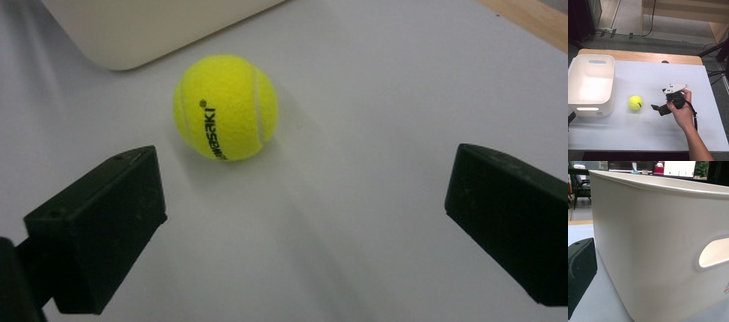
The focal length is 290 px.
(1) Can you tell how far the ball at 225,106 is from the camera? In centimetres, please. Use a full sentence.
Solution: The distance between the camera and the ball at 225,106 comes out to 16 cm.
(2) Does point 488,112 fall at a range of less than 10 cm from the camera?
Solution: No
(3) What's the distance to point 45,131 from the camera position? In centimetres, please. Use a full sentence.
Solution: In this image, the depth of point 45,131 is roughly 23 cm.
(4) Which one's further back, point 224,268 or point 331,83? Use a full sentence.
Solution: For point 224,268 versus point 331,83, the deeper object is point 331,83.
(5) I need the actual distance from the ball at 225,106 to point 488,112, not the on-screen one. In centimetres, please. Use a full sentence.
Solution: A straight line from the ball at 225,106 to point 488,112 would be 21 cm long.
